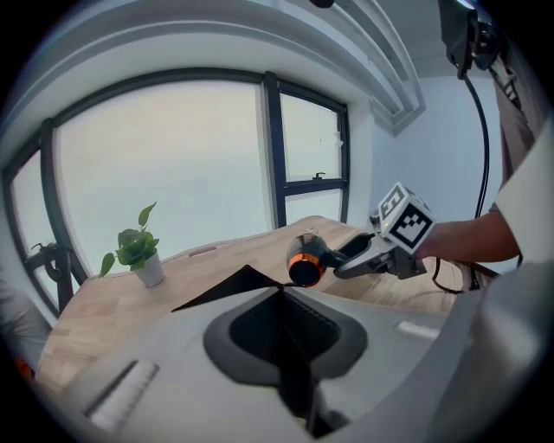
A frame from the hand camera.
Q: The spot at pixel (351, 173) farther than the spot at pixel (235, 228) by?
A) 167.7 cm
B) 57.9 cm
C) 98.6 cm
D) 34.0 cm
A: D
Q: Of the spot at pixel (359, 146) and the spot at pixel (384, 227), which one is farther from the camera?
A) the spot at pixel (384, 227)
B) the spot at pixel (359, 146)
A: B
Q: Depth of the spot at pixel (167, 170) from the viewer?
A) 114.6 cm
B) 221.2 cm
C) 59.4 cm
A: C
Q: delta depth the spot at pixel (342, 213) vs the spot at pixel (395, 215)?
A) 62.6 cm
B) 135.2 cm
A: B
